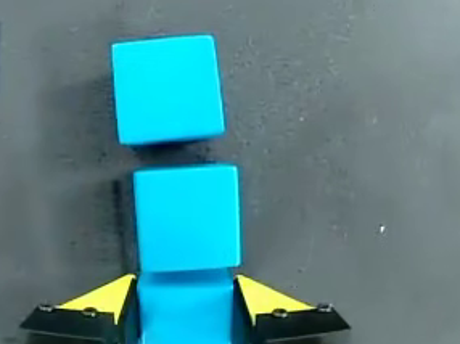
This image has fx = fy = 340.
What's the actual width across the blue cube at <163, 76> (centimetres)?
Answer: 3.0 cm
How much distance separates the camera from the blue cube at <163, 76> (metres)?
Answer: 0.094 m
